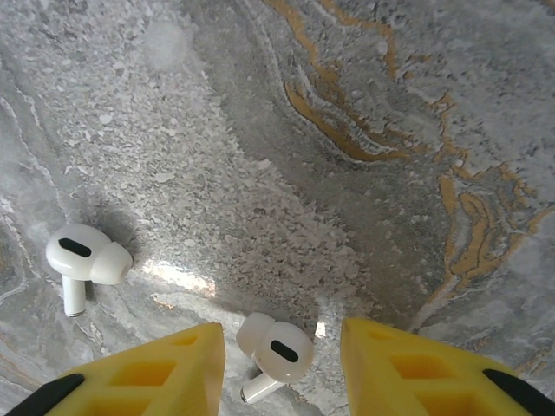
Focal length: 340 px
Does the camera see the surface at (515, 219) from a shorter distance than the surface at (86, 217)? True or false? true
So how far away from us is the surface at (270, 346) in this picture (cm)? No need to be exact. 9
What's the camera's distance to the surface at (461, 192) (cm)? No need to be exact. 8
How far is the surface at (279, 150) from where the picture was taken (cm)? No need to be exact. 9
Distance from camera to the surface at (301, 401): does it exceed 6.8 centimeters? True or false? true
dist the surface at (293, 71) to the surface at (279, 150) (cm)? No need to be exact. 2
